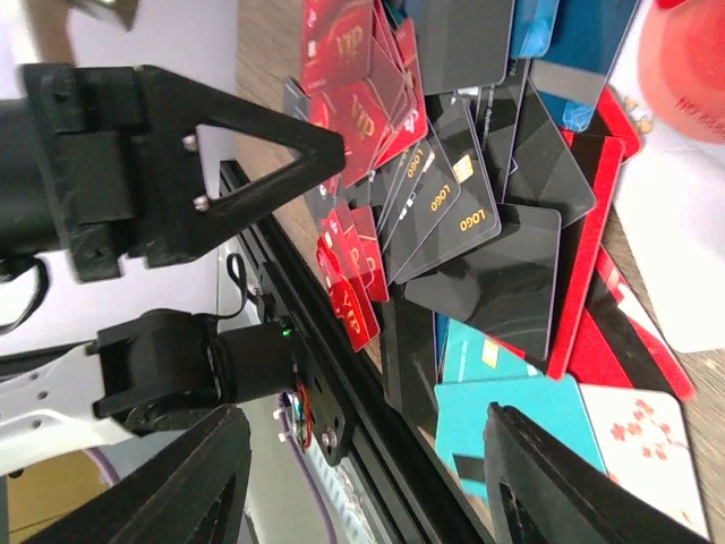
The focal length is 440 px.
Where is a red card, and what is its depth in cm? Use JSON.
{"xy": [364, 218], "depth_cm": 24.9}
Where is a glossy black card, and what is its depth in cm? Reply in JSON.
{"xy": [496, 288], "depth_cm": 17.4}
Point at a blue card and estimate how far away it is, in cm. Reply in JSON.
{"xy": [552, 402], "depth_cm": 16.5}
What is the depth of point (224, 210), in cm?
16.3
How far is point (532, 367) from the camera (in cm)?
17.0
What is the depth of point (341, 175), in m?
0.269
